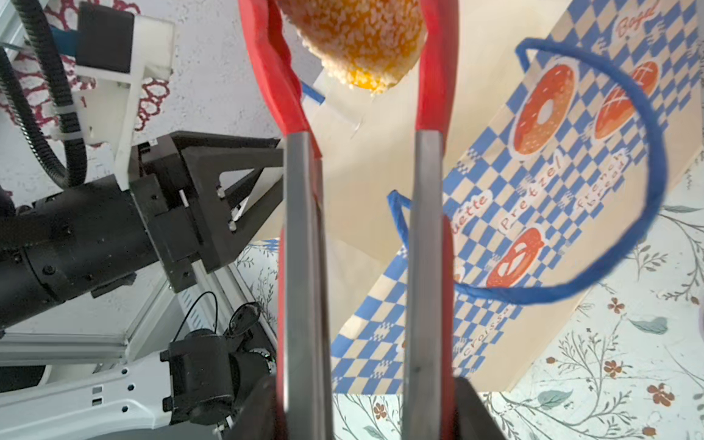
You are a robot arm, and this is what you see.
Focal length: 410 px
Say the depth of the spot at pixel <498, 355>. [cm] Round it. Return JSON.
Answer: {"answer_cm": 34}
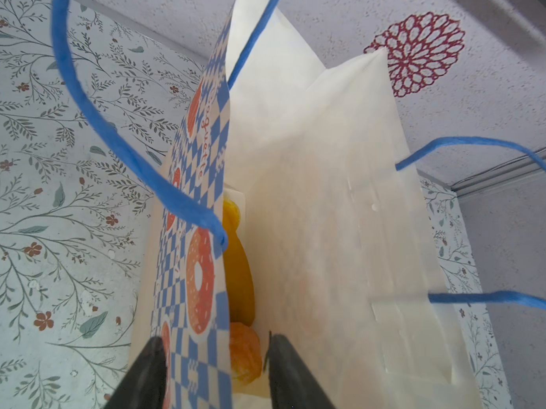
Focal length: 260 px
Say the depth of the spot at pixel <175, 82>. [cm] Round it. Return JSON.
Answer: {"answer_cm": 45}
